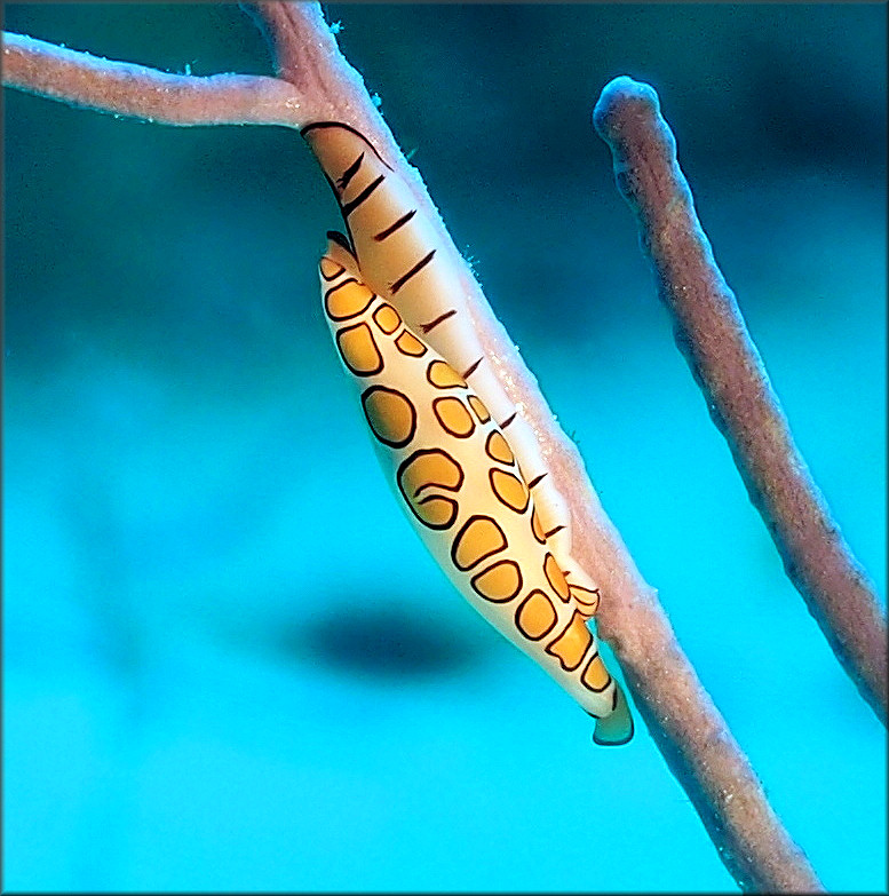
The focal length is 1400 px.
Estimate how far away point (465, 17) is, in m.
0.092
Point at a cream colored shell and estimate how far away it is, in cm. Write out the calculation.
Pixel: (468, 489)
Endpoints: (324, 255), (619, 743)
Span in pixels = √((619 − 324)² + (743 − 255)²) = 570 px
Physical span ≈ 2.6 cm
Distance from the camera = focal length × physical span ÷ span in pixels = 1400 × 2.6 ÷ 570 = 6.4 cm
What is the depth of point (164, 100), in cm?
6.6
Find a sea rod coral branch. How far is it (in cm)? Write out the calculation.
Pixel: (739, 388)
Endpoints: (606, 86), (881, 718)
Span in pixels = √((881 − 606)² + (718 − 86)²) = 689 px
Physical span ≈ 3.3 cm
Distance from the camera = focal length × physical span ÷ span in pixels = 1400 × 3.3 ÷ 689 = 6.7 cm
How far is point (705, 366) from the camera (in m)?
0.068
